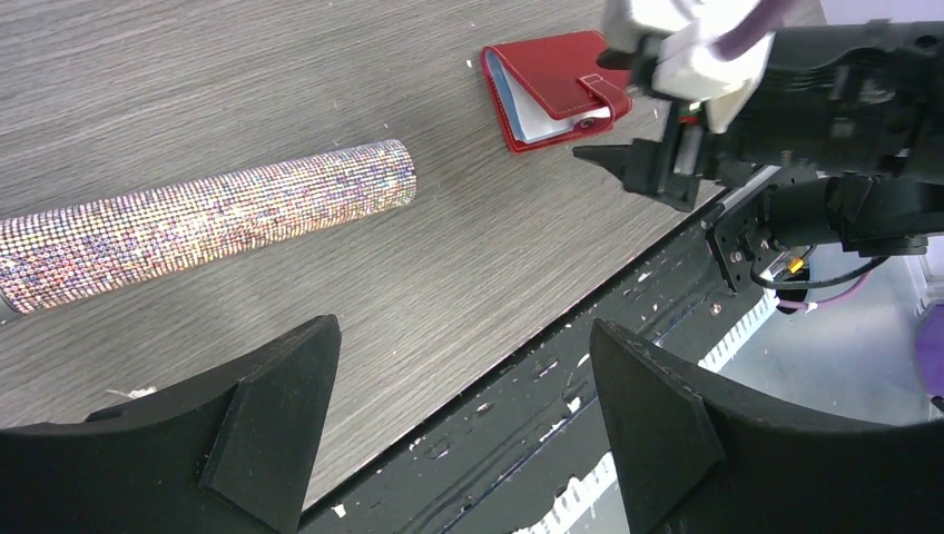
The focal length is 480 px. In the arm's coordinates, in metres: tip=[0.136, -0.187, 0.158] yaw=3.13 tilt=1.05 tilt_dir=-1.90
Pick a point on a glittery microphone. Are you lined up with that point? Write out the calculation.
Glittery microphone: at (80, 250)
Where the gripper would land, going straight down: (343, 322)
Gap right in the image ≈ -0.115 m
Gap up in the image ≈ 0.030 m
Image right, in the arm's axes = (cos(yaw), sin(yaw)) = (cos(3.13), sin(3.13)) = (-1.000, 0.012)
Image up, in the arm's axes = (-sin(yaw), cos(yaw)) = (-0.012, -1.000)
Move = gap right × image right + gap up × image up = -0.115 × (-1.000, 0.012) + 0.030 × (-0.012, -1.000) = (0.115, -0.031) m
Target = tip + move = (0.136, -0.187) + (0.115, -0.031) = (0.251, -0.218) m
Distance to move = √(0.115² + (-0.031)²) = 0.119 m
Lined up (within 0.02 m)? 0.119 ≥ 0.02, so no
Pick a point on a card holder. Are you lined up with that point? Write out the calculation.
Card holder: at (561, 100)
Where the gripper would land, going straight down: (343, 322)
Gap right in the image ≈ 0.124 m
Gap up in the image ≈ 0.141 m
Image right, in the arm's axes = (cos(yaw), sin(yaw)) = (cos(3.13), sin(3.13)) = (-1.000, 0.012)
Image up, in the arm's axes = (-sin(yaw), cos(yaw)) = (-0.012, -1.000)
Move = gap right × image right + gap up × image up = 0.124 × (-1.000, 0.012) + 0.141 × (-0.012, -1.000) = (-0.126, -0.140) m
Target = tip + move = (0.136, -0.187) + (-0.126, -0.140) = (0.010, -0.327) m
Distance to move = √((-0.126)² + (-0.140)²) = 0.188 m
Lined up (within 0.02 m)? 0.188 ≥ 0.02, so no
